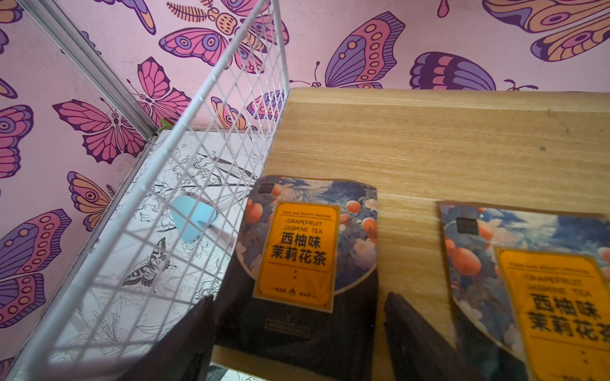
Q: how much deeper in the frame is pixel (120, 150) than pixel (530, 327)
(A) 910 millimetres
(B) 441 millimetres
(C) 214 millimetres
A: B
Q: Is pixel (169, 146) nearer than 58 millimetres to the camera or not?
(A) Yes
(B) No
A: B
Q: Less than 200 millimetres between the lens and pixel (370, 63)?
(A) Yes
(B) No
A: B
